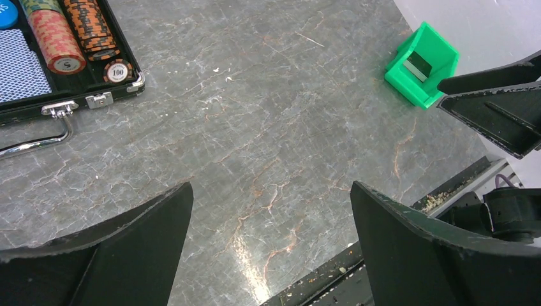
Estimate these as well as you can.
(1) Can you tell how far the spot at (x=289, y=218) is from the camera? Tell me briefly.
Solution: Looking through the camera, the spot at (x=289, y=218) is about 41.4 cm away.
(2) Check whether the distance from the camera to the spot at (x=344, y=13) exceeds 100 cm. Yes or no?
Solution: No
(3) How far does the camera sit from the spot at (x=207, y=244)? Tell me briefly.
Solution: The estimated depth of the spot at (x=207, y=244) from the camera is 35.6 cm.
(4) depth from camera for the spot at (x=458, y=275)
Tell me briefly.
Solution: From the lens, the spot at (x=458, y=275) is about 6.3 cm away.
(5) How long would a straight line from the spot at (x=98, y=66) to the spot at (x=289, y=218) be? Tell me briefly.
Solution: Going straight from the spot at (x=98, y=66) to the spot at (x=289, y=218) covers 33.8 cm.
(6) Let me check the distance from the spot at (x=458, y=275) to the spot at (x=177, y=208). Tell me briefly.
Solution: Between the spot at (x=458, y=275) and the spot at (x=177, y=208), the distance is 10.5 cm.
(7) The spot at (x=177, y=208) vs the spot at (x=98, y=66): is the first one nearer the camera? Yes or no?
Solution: Yes
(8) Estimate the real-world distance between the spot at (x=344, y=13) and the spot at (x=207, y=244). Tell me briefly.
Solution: The spot at (x=207, y=244) lies at a distance from the spot at (x=344, y=13) of about 60.3 cm.
